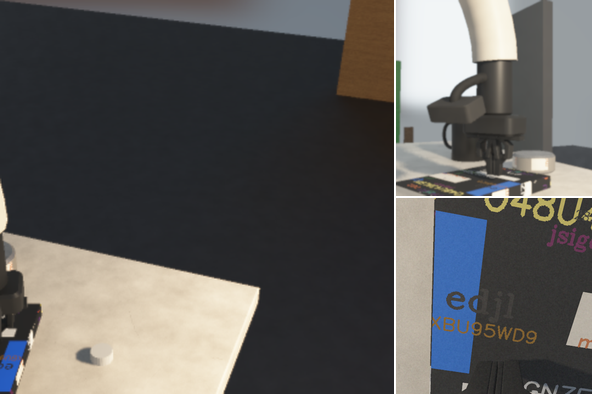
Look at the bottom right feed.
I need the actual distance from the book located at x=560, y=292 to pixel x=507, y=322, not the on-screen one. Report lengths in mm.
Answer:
Approx. 31 mm.
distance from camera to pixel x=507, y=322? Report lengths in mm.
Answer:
Approx. 102 mm.
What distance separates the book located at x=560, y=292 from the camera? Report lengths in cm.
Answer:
Approx. 9 cm.
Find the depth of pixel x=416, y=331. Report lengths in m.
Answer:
Approx. 0.13 m.
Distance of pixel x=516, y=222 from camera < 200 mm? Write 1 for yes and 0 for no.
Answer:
1
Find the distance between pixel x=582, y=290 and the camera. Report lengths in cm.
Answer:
Approx. 9 cm.
